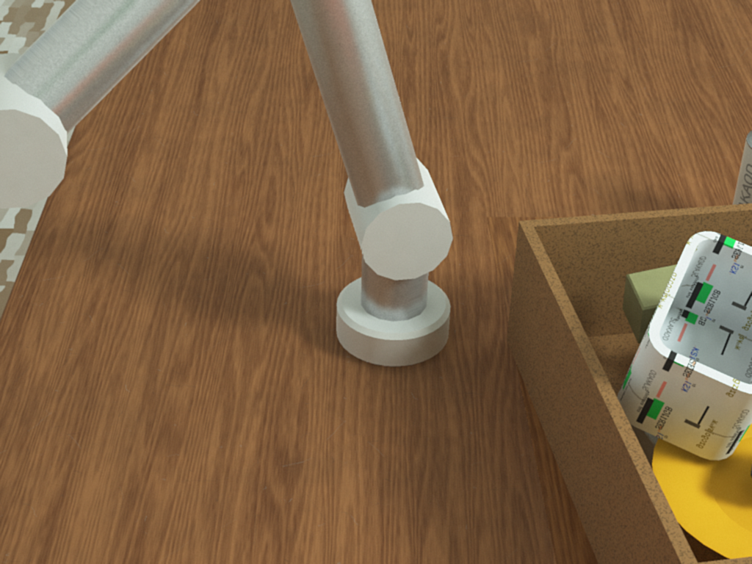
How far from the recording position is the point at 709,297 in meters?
1.02

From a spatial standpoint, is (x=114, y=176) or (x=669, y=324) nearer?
(x=669, y=324)

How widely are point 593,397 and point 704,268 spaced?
0.451 ft

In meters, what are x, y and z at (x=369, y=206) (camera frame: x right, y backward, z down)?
(-0.005, -1.066, -0.058)

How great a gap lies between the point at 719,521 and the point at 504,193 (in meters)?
0.51

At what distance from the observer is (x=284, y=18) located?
5.502ft

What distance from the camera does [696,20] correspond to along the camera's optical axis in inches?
67.07

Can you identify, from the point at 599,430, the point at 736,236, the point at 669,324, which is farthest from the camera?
the point at 736,236

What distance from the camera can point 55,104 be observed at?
2.881 ft

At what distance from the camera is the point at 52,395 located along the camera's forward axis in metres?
1.09

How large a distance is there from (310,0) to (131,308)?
361 millimetres

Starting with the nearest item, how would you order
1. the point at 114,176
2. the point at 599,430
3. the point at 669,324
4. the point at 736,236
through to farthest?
the point at 599,430
the point at 669,324
the point at 736,236
the point at 114,176

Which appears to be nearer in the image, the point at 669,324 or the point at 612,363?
the point at 669,324

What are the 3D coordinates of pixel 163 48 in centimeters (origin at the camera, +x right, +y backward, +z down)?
(-24.7, -160.2, -27.1)

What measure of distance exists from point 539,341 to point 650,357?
0.16 m

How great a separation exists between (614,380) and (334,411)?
23.0 centimetres

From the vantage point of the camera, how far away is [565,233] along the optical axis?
1.10m

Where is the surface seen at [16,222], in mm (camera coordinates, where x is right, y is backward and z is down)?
(-719, -2756, -118)

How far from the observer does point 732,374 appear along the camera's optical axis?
39.53 inches

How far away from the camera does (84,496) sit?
1004mm

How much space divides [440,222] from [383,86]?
0.12 m

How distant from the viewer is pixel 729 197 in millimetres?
1365

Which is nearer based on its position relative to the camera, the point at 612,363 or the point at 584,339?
the point at 584,339
